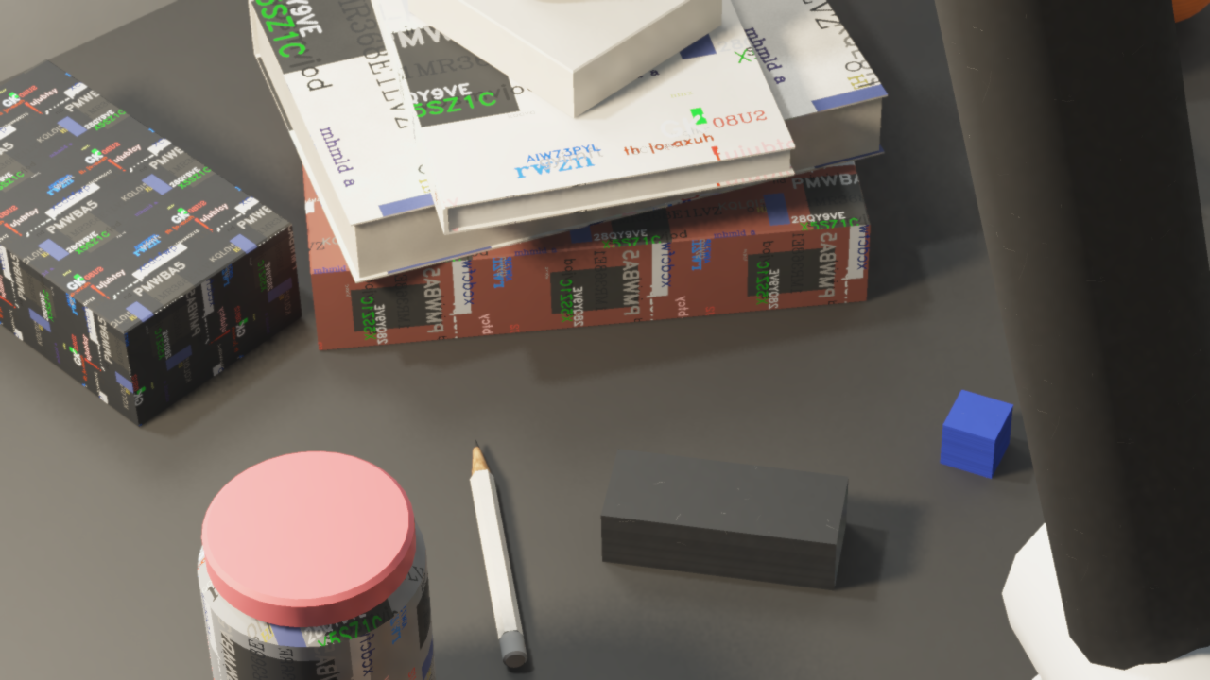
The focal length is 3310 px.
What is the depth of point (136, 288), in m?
1.417
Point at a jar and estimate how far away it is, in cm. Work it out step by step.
Position in the image: (316, 574)
Edge pixels: (198, 565), (426, 565)
Size in the image = 426 - 198 = 228 px
Actual size ~ 8.4 cm
Depth = focal length * actual size / size in the image = 3310 * 8.4 / 228 = 121.9 cm
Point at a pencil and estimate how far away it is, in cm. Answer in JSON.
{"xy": [497, 563], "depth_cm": 136.3}
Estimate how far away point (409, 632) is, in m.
1.225
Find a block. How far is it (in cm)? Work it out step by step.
Position in the image: (976, 433)
Edge pixels: (965, 470), (986, 398)
Size in the image = sqrt((986 - 965)**2 + (470 - 398)**2) = 75 px
Actual size ~ 3.2 cm
Depth = focal length * actual size / size in the image = 3310 * 3.2 / 75 = 141.2 cm
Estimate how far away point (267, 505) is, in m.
1.224
